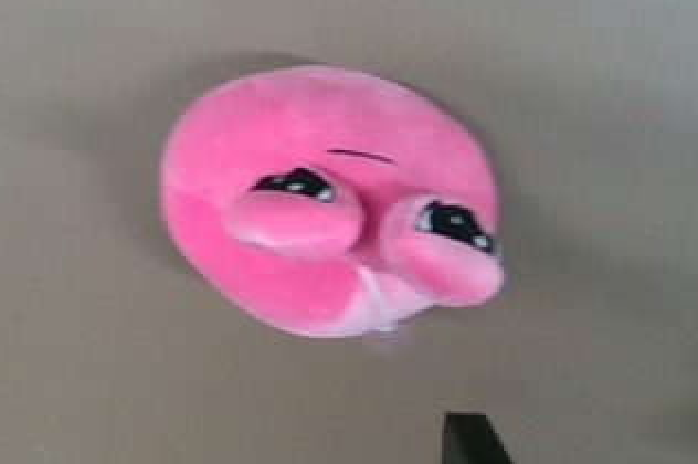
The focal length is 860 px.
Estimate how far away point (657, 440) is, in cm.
59.0
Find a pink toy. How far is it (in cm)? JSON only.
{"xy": [323, 193], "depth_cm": 38.8}
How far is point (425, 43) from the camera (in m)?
0.536
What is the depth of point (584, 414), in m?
0.588
